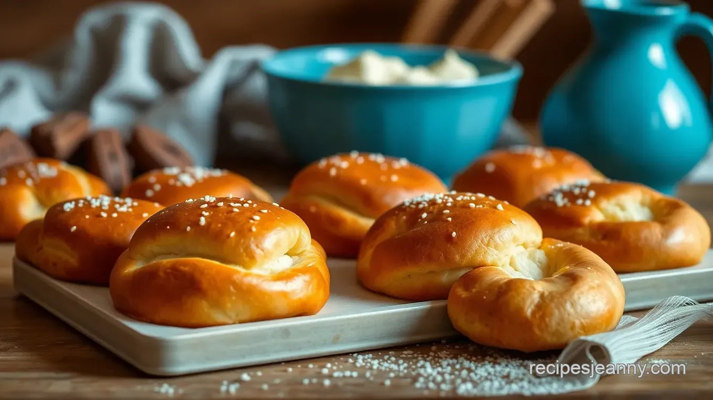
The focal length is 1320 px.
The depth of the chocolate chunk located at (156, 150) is 89.1 cm.
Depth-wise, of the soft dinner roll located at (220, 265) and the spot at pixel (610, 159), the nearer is the soft dinner roll located at (220, 265).
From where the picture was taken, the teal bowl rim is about 90.0 cm away.
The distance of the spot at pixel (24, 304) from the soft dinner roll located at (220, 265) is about 13.2 cm.
